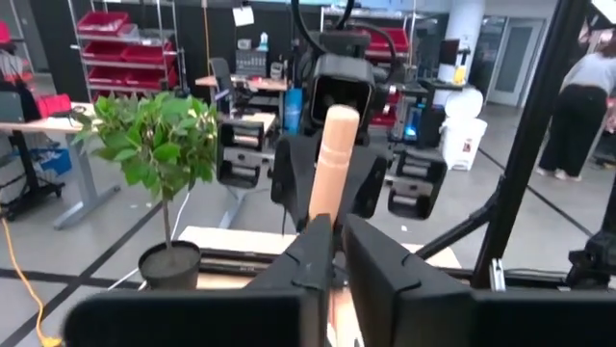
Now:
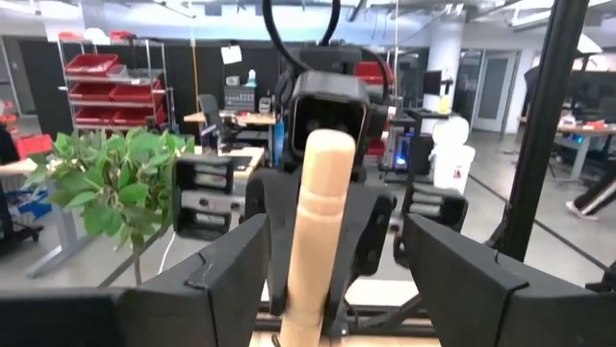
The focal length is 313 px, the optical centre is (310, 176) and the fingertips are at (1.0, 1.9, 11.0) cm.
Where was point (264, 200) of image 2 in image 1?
[290, 156]
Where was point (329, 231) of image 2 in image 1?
[339, 175]
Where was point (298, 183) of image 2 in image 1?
[318, 143]
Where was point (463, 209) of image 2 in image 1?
[443, 171]
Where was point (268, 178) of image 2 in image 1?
[293, 140]
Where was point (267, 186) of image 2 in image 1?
[292, 145]
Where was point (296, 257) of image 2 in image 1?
[316, 193]
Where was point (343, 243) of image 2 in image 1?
[347, 187]
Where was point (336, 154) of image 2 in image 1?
[345, 122]
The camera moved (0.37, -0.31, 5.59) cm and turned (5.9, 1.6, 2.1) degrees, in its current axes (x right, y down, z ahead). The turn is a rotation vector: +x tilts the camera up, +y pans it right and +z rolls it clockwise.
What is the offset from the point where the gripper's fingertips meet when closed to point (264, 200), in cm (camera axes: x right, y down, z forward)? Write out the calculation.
In image 1: (290, 156)
Lens distortion: small, but there's too little parallax to triangulate reliably
Depth ≈ 17.8 cm
Right of the camera = (x - centre x) × depth / focal length = (264 - 310) × 17.8 / 313 = -2.6 cm
Down from the camera = (y - centre y) × depth / focal length = (200 - 176) × 17.8 / 313 = 1.4 cm
From the fingertips = (right, down, depth) - fingertips = (-2.6, 1.4, 17.8) - (1.0, 1.9, 11.0) = (-3.6, -0.5, 6.8) cm
Would the fingertips close on that exact spot? no
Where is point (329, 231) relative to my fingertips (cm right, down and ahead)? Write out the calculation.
In image 1: (339, 175)
Lens distortion: small
Corrected for the turn = (339, 175) rotated by (-5.9, -1.6, -2.1) degrees = (331, 206)
Disparity in y = 206 - 231 = -25 px
Pixels from centre = 206 - 176 = 30 px
Depth = (focal length × move down - pixels from centre × move ahead) / disparity = (313 × (-0.31) - 30 × 5.59) / (-25) = (-97.03 - 167.7) / (-25) = -264.73 / (-25) = 10.6 cm
Right of the camera = (x - centre x) × depth / focal length = (329 - 310) × 10.6 / 313 = 0.6 cm
Down from the camera = (y - centre y) × depth / focal length = (231 - 176) × 10.6 / 313 = 1.9 cm
From the fingertips = (right, down, depth) - fingertips = (0.6, 1.9, 10.6) - (1.0, 1.9, 11.0) = (-0.4, 0.0, -0.4) cm
Would the fingertips close on that exact spot? yes
